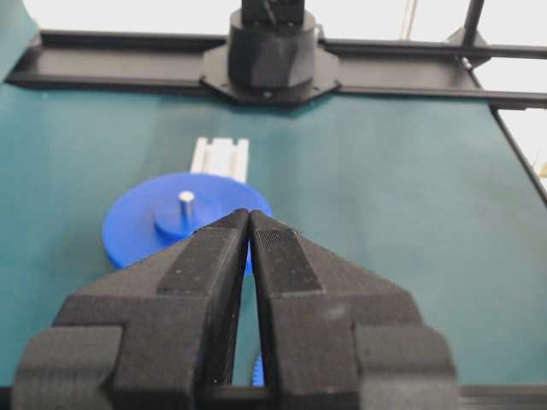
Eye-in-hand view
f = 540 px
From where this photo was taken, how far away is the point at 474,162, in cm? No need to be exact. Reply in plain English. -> Close to 70cm.
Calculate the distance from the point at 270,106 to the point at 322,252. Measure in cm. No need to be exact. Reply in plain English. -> roughly 69cm
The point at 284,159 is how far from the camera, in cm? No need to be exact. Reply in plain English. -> 70cm or so.
